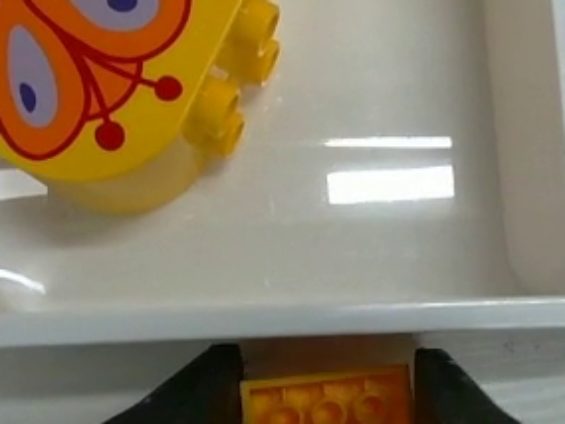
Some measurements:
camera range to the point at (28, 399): 153 mm
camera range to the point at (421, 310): 111 mm
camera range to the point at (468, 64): 161 mm
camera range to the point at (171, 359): 154 mm
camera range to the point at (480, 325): 111 mm
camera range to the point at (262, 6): 135 mm
